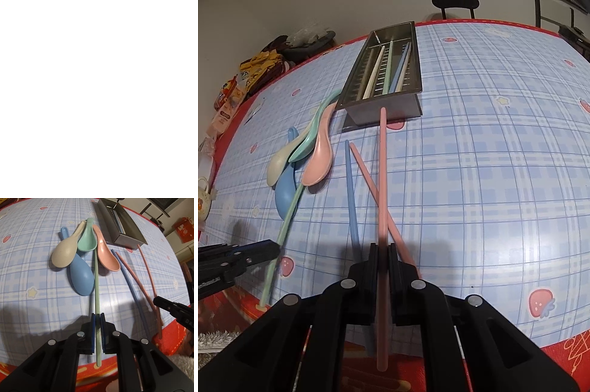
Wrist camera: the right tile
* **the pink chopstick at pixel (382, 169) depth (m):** 0.158
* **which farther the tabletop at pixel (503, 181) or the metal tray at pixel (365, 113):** metal tray
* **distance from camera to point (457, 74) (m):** 0.210
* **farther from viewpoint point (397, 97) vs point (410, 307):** point (397, 97)
